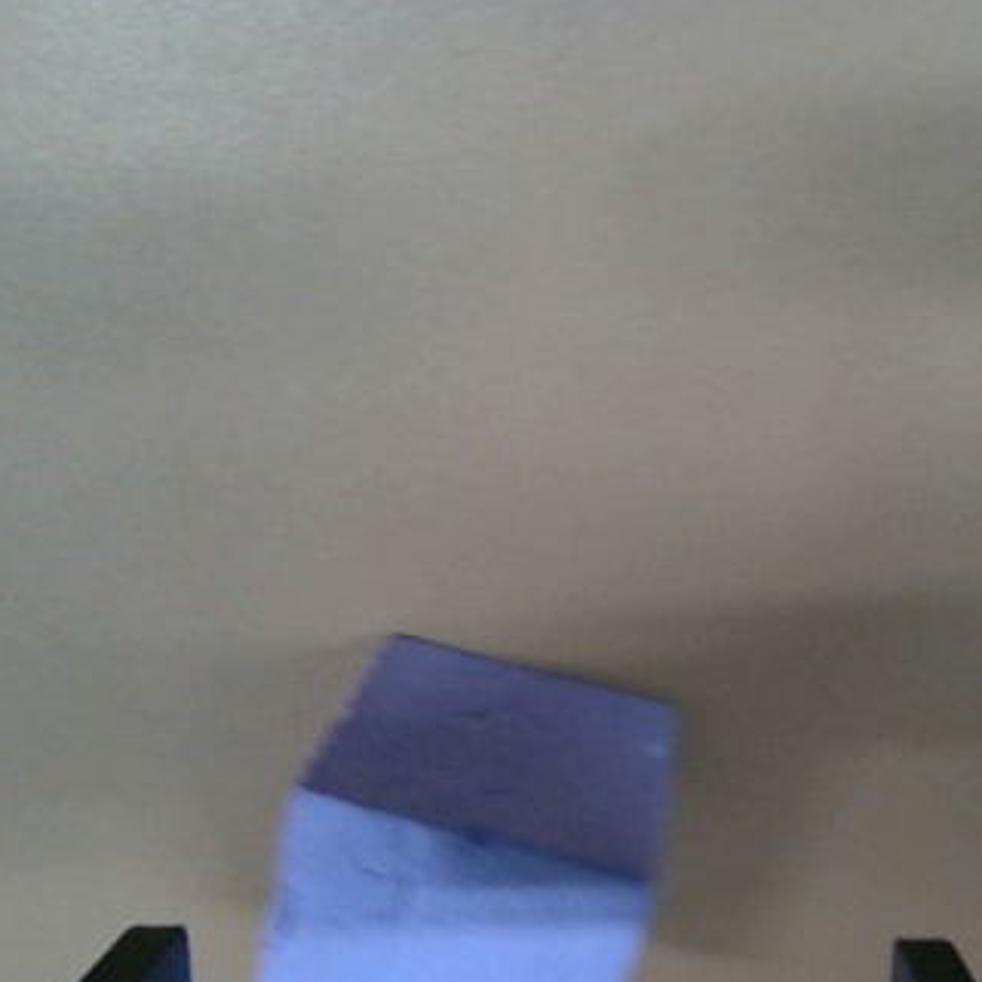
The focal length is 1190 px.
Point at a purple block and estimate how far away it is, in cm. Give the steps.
Pixel: (455, 738)
Edges: (346, 712), (667, 794)
Size in the image = sqrt((667 - 346)^2 + (794 - 712)^2) = 331 px
Real size ≈ 5.9 cm
Depth = focal length * real size / size in the image = 1190 * 5.9 / 331 = 21.2 cm
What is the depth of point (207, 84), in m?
0.206
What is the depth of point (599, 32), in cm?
19.8
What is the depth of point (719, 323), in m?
0.214
